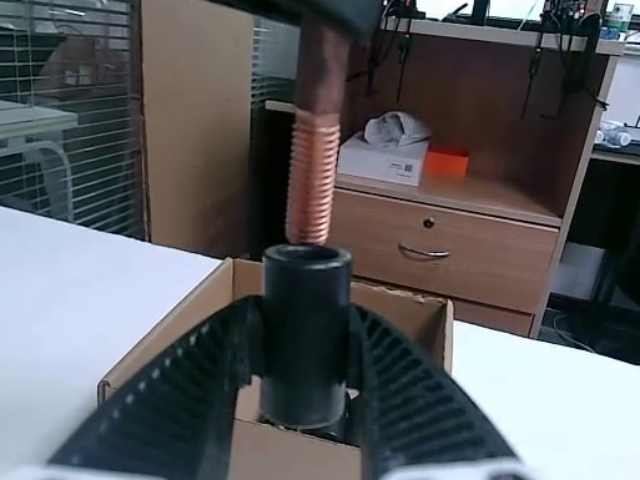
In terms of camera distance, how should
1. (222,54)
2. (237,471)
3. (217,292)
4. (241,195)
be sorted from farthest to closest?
(241,195) > (222,54) > (217,292) > (237,471)

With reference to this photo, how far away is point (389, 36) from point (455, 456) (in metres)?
1.032

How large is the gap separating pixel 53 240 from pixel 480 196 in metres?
0.726

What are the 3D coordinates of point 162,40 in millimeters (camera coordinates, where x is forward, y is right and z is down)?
(875, -247, -314)

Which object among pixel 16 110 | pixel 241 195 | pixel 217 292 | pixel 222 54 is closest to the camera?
pixel 217 292

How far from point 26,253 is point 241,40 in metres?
0.778

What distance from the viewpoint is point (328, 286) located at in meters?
0.118

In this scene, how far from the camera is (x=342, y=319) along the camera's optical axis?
12.3cm

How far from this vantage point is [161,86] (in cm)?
89.1

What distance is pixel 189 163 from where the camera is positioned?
1.002 m

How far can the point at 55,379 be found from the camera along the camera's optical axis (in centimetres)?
31.1

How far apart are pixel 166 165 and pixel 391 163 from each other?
0.393m

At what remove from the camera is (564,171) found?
37.72 inches

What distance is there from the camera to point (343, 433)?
272mm

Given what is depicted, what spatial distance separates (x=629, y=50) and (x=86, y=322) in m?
1.411

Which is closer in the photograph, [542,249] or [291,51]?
[542,249]

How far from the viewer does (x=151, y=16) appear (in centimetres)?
84.4

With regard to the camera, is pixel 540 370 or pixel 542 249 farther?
pixel 542 249

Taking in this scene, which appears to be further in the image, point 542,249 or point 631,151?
point 631,151

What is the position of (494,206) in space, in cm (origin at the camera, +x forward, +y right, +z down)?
(94.0, 28.8, -5.6)

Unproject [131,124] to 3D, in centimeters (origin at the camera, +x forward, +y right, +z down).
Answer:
(88.8, -30.0, -18.5)

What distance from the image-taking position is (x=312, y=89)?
4.20 inches

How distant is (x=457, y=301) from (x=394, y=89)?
445 mm
